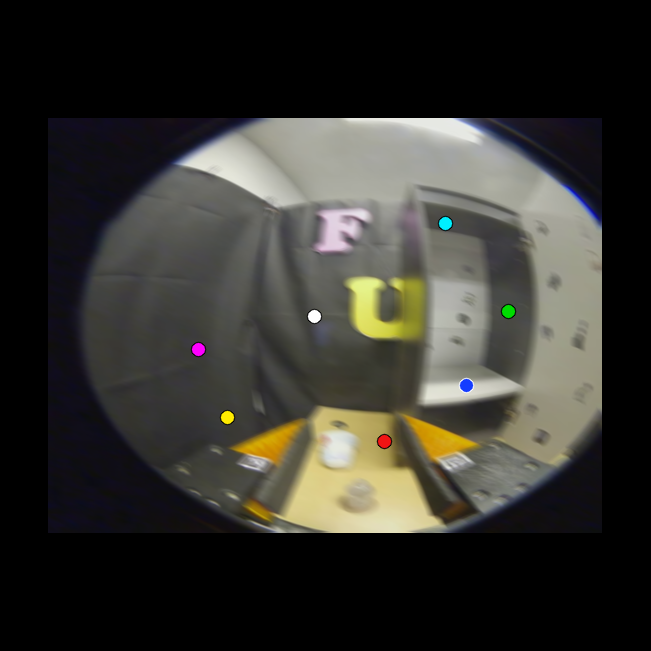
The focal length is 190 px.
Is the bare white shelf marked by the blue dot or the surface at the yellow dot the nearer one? the bare white shelf marked by the blue dot
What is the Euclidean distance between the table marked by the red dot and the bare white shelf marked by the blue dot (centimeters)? 43.2 cm
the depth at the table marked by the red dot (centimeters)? 58.6 cm
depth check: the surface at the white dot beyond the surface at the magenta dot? yes
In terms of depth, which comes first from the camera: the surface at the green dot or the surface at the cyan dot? the surface at the green dot
